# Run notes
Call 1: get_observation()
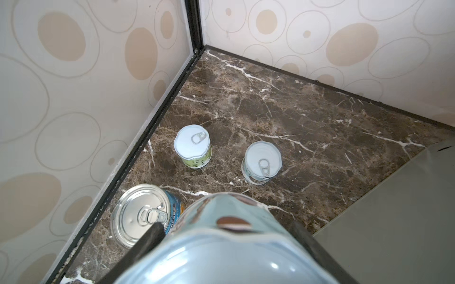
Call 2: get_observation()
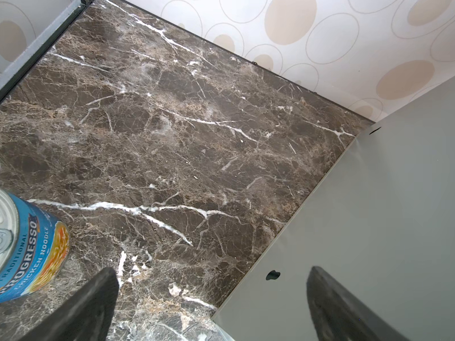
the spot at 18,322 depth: 176 millimetres
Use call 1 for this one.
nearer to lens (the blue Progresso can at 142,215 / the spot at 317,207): the blue Progresso can at 142,215
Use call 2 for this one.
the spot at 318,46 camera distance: 475 millimetres
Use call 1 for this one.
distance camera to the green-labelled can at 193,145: 330 millimetres
